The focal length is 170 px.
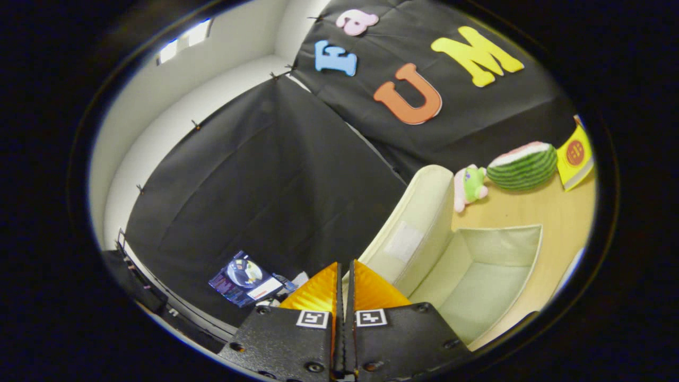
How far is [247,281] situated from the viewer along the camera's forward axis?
0.748m

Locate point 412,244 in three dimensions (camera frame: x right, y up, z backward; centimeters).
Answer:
(6.6, -5.3, -15.5)

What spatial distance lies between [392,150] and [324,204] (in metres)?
0.574

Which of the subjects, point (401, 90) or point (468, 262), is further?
point (401, 90)

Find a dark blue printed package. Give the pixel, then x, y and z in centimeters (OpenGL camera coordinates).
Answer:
[245, 278], at (-54.6, -51.4, -74.7)

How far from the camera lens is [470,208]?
54.9 centimetres

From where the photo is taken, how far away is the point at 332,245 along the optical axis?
103.8 cm

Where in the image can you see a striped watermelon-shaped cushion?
(522, 165)

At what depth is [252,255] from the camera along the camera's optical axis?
927 millimetres

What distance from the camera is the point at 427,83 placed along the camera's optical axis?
0.565m

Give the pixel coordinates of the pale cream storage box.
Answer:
(493,265)

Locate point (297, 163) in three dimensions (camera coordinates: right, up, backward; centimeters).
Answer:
(-28.9, 23.9, -102.5)

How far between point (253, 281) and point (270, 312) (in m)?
0.951

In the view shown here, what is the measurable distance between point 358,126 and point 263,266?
4.013ft

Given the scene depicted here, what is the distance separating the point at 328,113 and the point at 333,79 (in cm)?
29.8

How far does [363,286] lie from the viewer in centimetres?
10.2

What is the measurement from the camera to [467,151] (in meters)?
0.659

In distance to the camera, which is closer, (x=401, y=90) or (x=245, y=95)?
(x=401, y=90)

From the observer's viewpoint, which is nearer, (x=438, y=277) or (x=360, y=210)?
(x=438, y=277)

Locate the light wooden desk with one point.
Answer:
(565, 212)

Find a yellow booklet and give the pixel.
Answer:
(575, 156)

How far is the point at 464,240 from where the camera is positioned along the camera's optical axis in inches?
12.29
